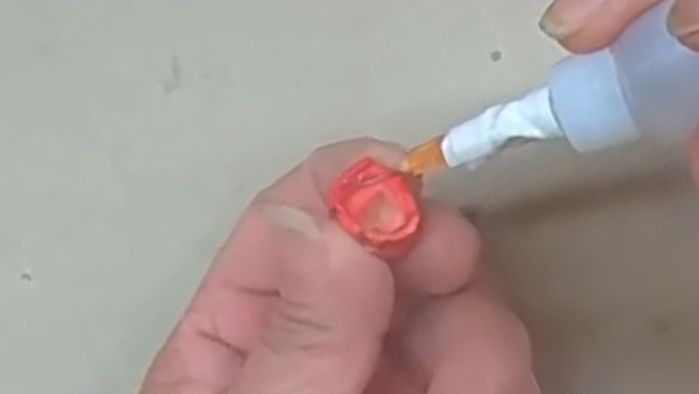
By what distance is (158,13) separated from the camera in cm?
26.4

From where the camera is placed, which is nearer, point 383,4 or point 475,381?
point 475,381

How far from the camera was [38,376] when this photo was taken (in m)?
0.240

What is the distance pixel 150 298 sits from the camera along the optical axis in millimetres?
244

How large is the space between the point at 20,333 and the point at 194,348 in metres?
0.062

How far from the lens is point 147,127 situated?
255mm

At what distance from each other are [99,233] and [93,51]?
0.158 ft

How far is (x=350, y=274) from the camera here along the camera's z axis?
18.1 cm

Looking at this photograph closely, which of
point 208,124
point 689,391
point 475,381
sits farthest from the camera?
point 208,124

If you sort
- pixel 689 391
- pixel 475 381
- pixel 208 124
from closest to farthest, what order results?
pixel 475 381 → pixel 689 391 → pixel 208 124

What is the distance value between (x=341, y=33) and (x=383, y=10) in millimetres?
13

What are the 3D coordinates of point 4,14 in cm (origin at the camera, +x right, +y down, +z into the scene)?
(-8.9, -4.7, 26.5)

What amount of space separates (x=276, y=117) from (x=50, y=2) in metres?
0.067

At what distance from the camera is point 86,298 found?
24.4 centimetres

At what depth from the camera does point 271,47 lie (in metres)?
0.260

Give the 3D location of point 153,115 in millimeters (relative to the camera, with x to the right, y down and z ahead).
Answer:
(-49, -21, 256)

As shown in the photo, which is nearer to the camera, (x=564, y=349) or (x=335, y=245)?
(x=335, y=245)

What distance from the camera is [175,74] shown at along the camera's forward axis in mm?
259

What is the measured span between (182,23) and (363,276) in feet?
0.360

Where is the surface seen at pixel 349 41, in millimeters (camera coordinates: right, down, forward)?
(0, -40, 260)

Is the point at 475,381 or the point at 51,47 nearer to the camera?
the point at 475,381

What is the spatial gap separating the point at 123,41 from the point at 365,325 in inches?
4.64

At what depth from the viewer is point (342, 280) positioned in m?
0.180
